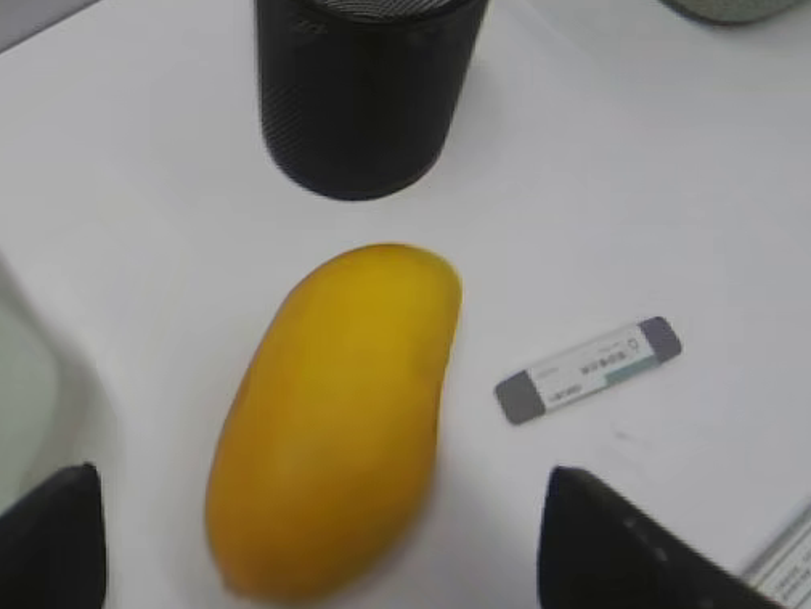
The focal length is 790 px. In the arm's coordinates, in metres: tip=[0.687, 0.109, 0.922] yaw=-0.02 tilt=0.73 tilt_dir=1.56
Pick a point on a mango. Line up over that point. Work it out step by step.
Mango: at (334, 416)
Where the gripper would land: (312, 566)
Error right in the image ≈ 0.006 m
Error up in the image ≈ 0.039 m
Image right, in the arm's axes = (cos(yaw), sin(yaw)) = (cos(-0.02), sin(-0.02)) = (1.000, -0.020)
Image up, in the arm's axes = (-sin(yaw), cos(yaw)) = (0.020, 1.000)
Move = error right × image right + error up × image up = 0.006 × (1.000, -0.020) + 0.039 × (0.020, 1.000) = (0.007, 0.039) m
New position = tip + move = (0.687, 0.109) + (0.007, 0.039) = (0.694, 0.148) m
Length of the move = √(0.007² + 0.039²) = 0.040 m
Already lined up (within 0.02 m)? 0.040 ≥ 0.02, so no
